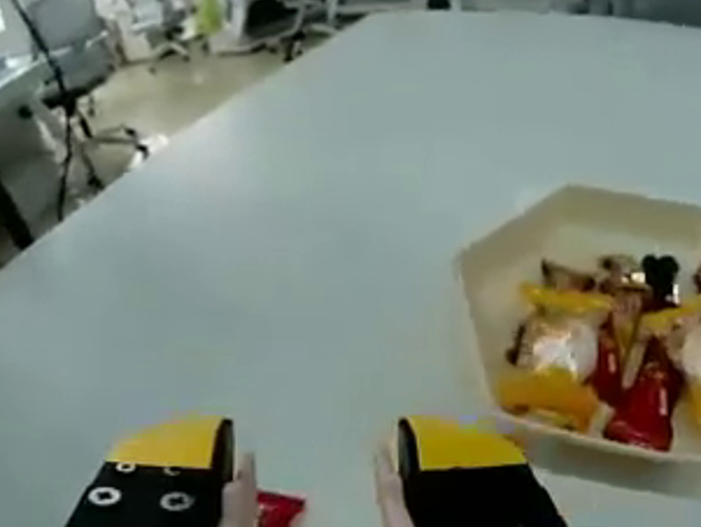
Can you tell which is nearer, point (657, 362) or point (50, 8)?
point (657, 362)

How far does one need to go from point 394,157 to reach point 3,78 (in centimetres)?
188.4

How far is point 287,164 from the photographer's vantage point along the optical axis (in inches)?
19.66

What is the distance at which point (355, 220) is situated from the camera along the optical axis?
1.330 feet

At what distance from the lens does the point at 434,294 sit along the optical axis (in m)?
0.328

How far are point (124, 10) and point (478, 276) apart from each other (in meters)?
4.512

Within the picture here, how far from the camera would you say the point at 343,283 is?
352mm

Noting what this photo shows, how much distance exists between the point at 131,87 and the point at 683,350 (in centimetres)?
417.2

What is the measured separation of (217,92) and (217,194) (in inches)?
112.45

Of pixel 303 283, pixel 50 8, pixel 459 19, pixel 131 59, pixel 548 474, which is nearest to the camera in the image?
pixel 548 474

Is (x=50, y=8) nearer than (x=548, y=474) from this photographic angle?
No

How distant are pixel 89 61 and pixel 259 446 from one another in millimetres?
2428

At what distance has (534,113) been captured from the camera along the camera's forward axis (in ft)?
1.617

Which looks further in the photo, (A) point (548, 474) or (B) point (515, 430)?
(B) point (515, 430)

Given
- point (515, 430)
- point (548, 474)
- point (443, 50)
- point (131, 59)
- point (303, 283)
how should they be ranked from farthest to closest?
point (131, 59) > point (443, 50) > point (303, 283) > point (515, 430) > point (548, 474)

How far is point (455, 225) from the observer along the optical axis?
37.9 cm

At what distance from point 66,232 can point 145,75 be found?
3.941m

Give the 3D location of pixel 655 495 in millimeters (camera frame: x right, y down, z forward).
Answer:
(151, 121, 191)

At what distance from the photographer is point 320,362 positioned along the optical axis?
0.301 meters

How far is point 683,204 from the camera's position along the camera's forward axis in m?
0.289

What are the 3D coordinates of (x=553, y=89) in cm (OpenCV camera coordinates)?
(24.6, -19.9, 52.9)

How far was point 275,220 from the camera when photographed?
16.74 inches

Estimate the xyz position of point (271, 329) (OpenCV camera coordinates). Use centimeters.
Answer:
(-5.3, 4.5, 32.8)
